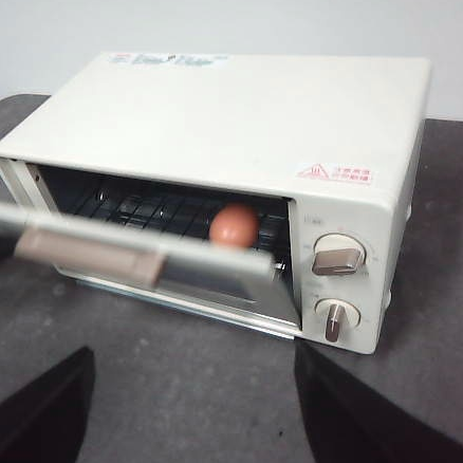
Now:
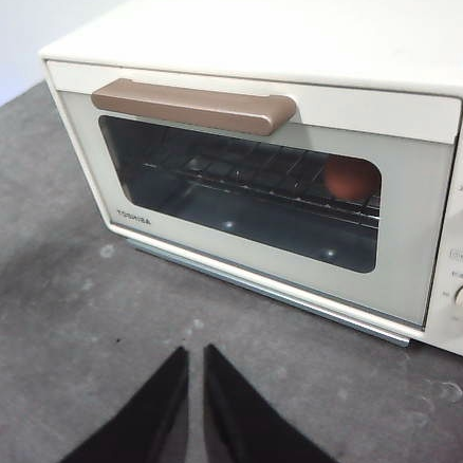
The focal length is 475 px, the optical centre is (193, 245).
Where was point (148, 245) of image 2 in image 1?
[95, 282]
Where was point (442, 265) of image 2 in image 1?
[304, 289]
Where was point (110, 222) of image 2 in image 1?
[59, 268]
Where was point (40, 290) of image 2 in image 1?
[7, 331]
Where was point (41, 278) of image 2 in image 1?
[6, 320]
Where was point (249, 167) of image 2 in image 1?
[169, 207]
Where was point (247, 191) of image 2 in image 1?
[170, 227]
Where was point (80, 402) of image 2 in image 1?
hidden
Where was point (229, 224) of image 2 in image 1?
hidden
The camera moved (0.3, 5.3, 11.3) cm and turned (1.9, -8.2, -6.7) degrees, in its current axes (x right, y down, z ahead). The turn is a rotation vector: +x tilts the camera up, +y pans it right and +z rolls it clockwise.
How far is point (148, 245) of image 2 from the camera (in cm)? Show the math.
Match in image 1: (95, 282)
Lens distortion: small
Corrected for the turn = (95, 282) rotated by (-1.9, 8.2, 6.7) degrees = (160, 289)
Parallax in y = 289 − 245 = 44 px
Pixels from centre = 289 − 245 = 44 px
Depth = (focal length × move down − pixels from centre × move ahead) / parallax = (475 × 5.3 − 44 × 11.3) / 44 = (2517.5 − 497.2) / 44 = 2020.3 / 44 = 45.9 cm
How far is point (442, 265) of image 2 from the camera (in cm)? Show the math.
Match in image 1: (304, 289)
Lens distortion: small
Corrected for the turn = (304, 289) rotated by (-1.9, 8.2, 6.7) degrees = (372, 325)
Parallax in x = 372 − 442 = -70 px
Pixels from centre = 372 − 193 = 179 px
Depth = (focal length × move right − pixels from centre × move ahead) / parallax = (475 × 0.3 − 179 × 11.3) / (-70) = (142.5 − 2022.7) / (-70) = -1880.2 / (-70) = 26.9 cm
